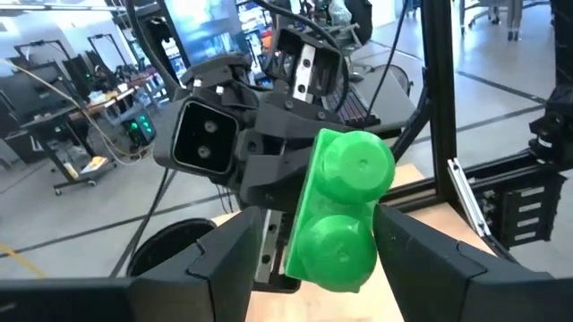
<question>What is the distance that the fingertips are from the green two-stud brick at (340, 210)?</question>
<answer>About 0.009 meters.</answer>
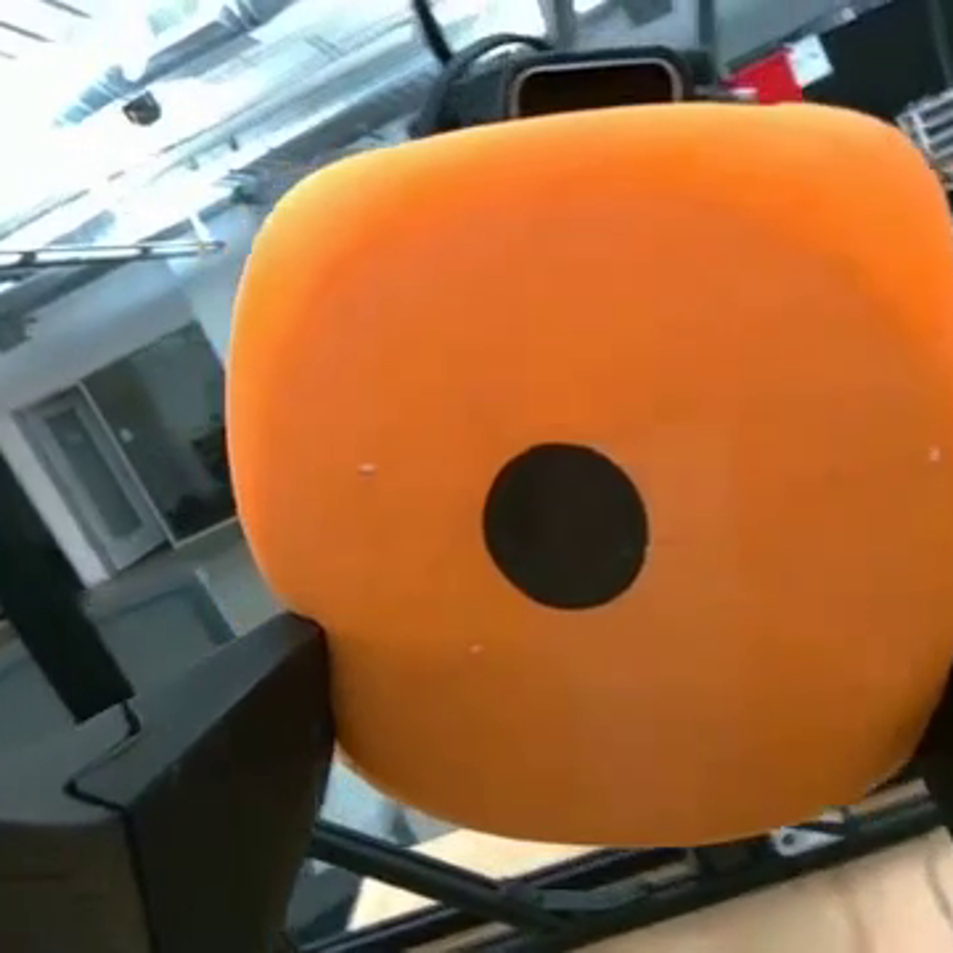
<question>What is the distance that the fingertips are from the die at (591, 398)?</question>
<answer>About 0.038 meters.</answer>
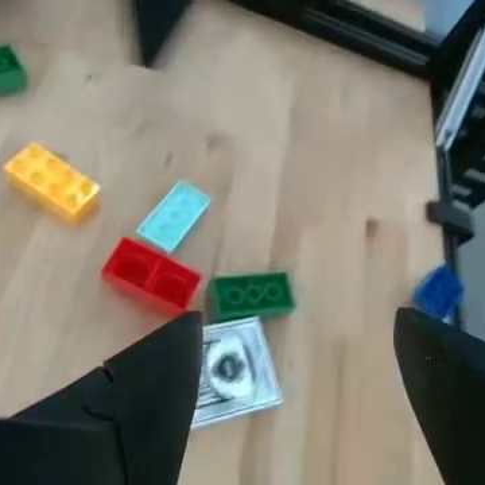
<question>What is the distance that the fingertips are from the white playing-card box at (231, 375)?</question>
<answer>About 0.210 meters.</answer>
